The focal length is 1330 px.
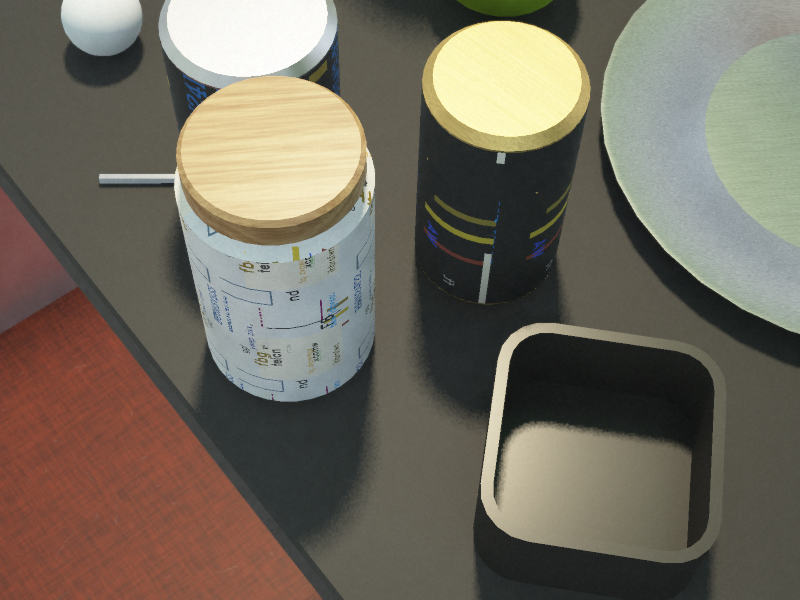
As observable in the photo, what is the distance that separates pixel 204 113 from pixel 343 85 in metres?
0.194

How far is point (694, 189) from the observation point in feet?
2.067

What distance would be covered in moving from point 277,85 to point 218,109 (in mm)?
24

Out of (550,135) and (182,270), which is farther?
(182,270)

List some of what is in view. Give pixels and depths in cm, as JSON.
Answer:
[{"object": "tray", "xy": [601, 462], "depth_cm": 56.5}]

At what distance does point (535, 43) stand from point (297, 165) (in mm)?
117

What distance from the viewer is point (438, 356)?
593 mm

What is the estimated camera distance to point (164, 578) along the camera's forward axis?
1.393m

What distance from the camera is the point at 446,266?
587 mm

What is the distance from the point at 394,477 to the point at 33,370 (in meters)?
1.039

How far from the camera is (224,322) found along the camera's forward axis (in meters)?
0.530

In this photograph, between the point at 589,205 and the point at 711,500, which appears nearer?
the point at 711,500

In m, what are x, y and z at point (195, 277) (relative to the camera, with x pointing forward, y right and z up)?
(0.525, -0.081, 0.009)

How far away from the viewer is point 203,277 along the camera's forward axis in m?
0.511

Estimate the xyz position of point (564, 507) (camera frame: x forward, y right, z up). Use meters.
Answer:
(0.554, 0.068, -0.086)

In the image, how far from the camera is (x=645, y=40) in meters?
0.671

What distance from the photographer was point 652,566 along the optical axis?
502mm

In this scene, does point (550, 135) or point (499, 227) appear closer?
point (550, 135)
